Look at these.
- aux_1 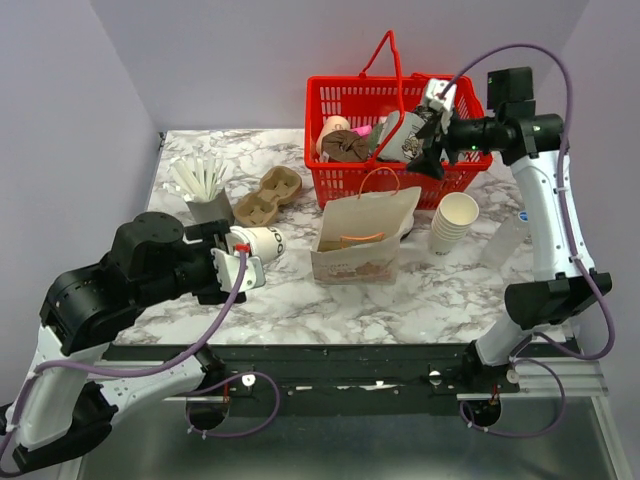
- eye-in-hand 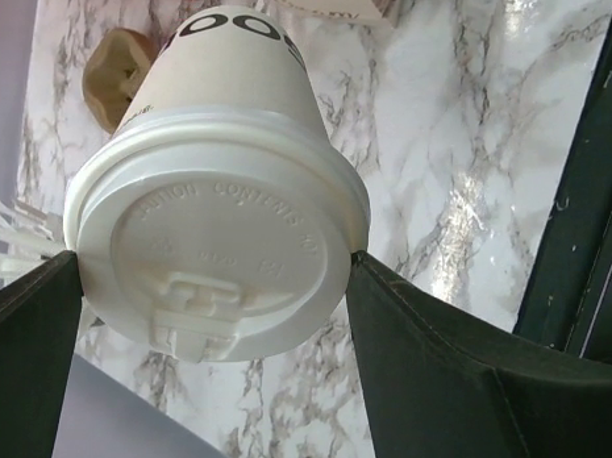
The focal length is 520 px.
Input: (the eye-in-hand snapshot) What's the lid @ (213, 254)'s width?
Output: 8.1 centimeters
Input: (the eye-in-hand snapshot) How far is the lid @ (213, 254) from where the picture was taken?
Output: 14.0 centimeters
